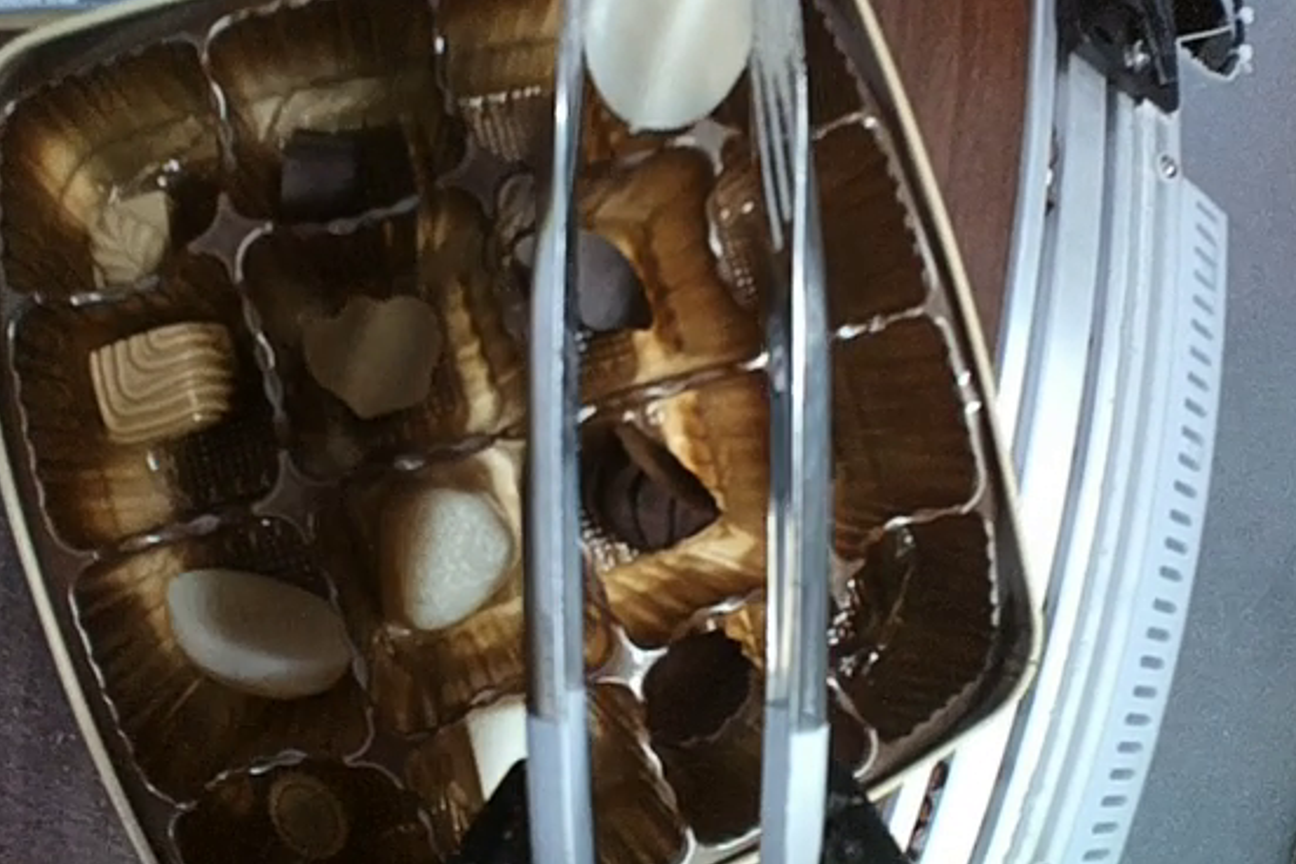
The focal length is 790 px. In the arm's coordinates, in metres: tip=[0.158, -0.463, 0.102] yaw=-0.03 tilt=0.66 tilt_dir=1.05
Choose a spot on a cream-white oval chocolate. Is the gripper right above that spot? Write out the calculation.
Cream-white oval chocolate: pixel (670, 1)
Spot straight below the gripper: (598, 719)
Offset right in the image: about -0.003 m
Offset up in the image: about 0.107 m
Image right, in the arm's axes = (cos(yaw), sin(yaw)) = (cos(-0.03), sin(-0.03)) = (1.000, -0.030)
Image up, in the arm's axes = (-sin(yaw), cos(yaw)) = (0.030, 1.000)
Move = offset right * image right + offset up * image up = -0.003 * (1.000, -0.030) + 0.107 * (0.030, 1.000) = (0.000, 0.107) m
Goal = tip + move = (0.158, -0.463) + (0.000, 0.107) = (0.158, -0.356) m
Length of the move = sqrt(0.000^2 + 0.107^2) = 0.107 m
Lined up (within 0.02 m)? 0.107 >= 0.02, so no
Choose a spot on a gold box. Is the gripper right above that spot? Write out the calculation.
Gold box: pixel (38, 64)
Spot straight below the gripper: (598, 719)
Offset right in the image: about -0.107 m
Offset up in the image: about 0.109 m
Image right, in the arm's axes = (cos(yaw), sin(yaw)) = (cos(-0.03), sin(-0.03)) = (1.000, -0.030)
Image up, in the arm's axes = (-sin(yaw), cos(yaw)) = (0.030, 1.000)
Move = offset right * image right + offset up * image up = -0.107 * (1.000, -0.030) + 0.109 * (0.030, 1.000) = (-0.104, 0.112) m
Goal = tip + move = (0.158, -0.463) + (-0.104, 0.112) = (0.054, -0.351) m
Length of the move = sqrt((-0.104)^2 + 0.112^2) = 0.153 m
Lined up (within 0.02 m)? 0.153 >= 0.02, so no
